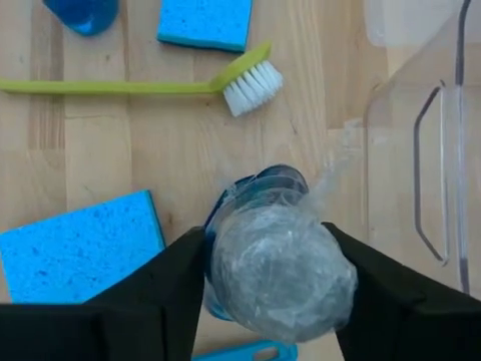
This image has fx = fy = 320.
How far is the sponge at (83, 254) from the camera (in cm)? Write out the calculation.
Physical size: about 10.6 cm
Opposite edges: (6, 278), (160, 232)
Size in the image = sqrt((160 - 6)^2 + (278 - 232)^2) = 161 px
Depth = focal length * physical size / size in the image = 320 * 10.6 / 161 = 21.1 cm
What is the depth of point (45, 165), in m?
0.231
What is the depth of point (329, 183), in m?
0.228
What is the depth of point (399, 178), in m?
0.228
